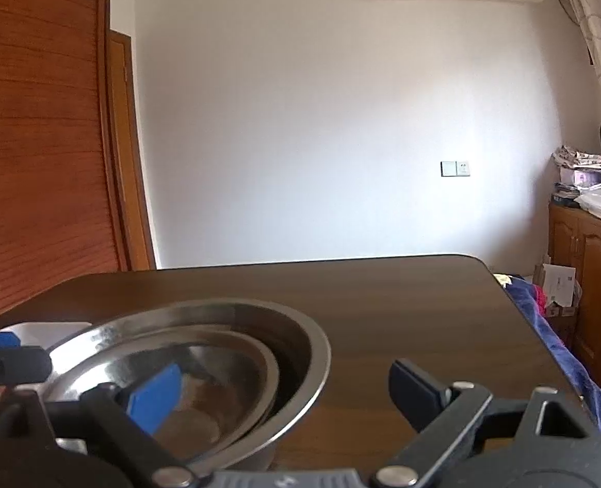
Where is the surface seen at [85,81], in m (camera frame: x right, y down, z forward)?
(-0.814, -0.644, 1.199)

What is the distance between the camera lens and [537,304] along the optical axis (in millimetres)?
1140

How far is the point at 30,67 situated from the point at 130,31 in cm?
157.2

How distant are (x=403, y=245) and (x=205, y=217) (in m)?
1.248

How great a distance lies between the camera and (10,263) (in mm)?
890

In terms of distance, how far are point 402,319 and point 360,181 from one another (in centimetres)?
188.9

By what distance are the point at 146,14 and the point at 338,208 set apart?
76.10 inches

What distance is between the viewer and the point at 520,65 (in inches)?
68.94

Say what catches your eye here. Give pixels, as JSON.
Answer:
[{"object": "small bowl", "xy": [228, 366]}, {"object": "large bowl", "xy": [306, 345]}]

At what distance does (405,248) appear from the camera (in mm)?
2158

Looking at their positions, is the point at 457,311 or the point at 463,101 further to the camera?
the point at 463,101

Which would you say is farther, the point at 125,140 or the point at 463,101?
the point at 125,140

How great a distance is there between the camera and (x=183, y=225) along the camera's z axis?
2.447 m

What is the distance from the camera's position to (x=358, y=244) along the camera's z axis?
221.7 centimetres

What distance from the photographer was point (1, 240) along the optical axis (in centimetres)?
85.8

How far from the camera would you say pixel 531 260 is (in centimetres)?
197.7

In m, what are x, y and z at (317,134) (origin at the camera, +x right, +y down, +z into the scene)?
(0.100, -0.633, 2.131)
